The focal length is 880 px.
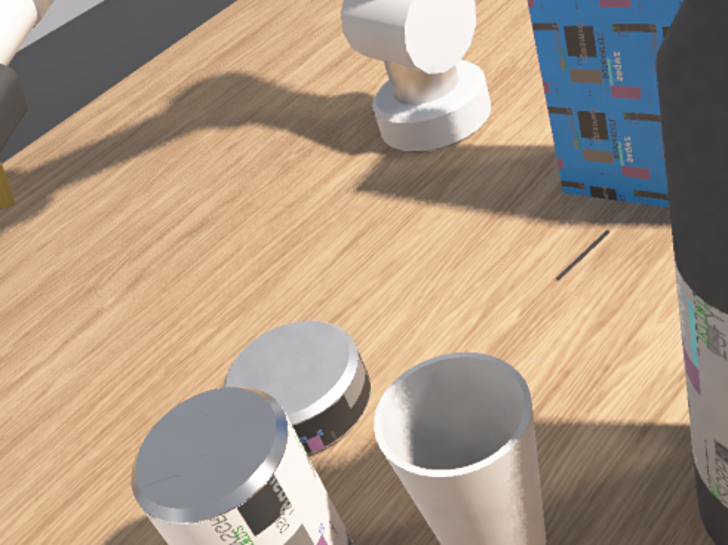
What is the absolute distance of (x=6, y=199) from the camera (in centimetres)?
51.9

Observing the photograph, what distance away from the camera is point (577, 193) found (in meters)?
0.619

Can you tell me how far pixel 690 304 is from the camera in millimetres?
315

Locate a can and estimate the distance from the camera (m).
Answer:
(246, 513), 0.362 m

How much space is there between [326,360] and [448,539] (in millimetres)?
152

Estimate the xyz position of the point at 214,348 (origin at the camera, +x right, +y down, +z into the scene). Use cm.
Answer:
(-10.4, 5.3, 60.9)

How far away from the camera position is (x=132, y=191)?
81.8cm

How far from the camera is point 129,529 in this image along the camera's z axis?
506 millimetres

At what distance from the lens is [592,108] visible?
564 mm

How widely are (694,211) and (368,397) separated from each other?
27.8cm

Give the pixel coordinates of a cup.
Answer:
(461,431)

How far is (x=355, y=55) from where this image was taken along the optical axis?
2.948 ft

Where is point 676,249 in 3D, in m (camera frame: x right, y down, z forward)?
(0.109, -0.008, 0.311)

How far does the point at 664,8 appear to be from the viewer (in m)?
0.492
